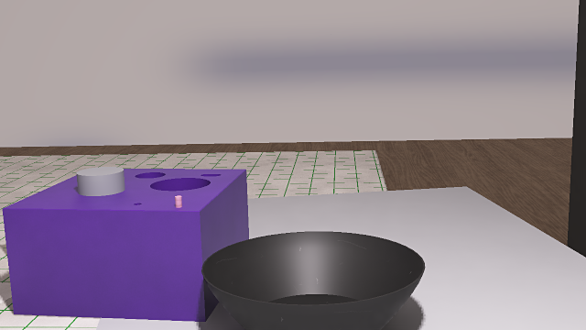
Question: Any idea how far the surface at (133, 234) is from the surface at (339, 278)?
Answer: 14.4 cm

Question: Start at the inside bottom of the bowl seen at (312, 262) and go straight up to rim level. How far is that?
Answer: 3.7 cm

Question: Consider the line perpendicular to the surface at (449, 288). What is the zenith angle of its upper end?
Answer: 0 deg

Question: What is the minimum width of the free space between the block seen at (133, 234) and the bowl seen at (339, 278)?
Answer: 0.5 cm

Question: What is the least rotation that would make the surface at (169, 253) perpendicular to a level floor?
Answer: 0 deg

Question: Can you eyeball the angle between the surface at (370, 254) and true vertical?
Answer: 31 deg

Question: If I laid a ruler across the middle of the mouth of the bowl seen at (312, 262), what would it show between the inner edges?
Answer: 13.5 cm

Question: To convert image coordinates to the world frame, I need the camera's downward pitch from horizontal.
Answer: 11 deg

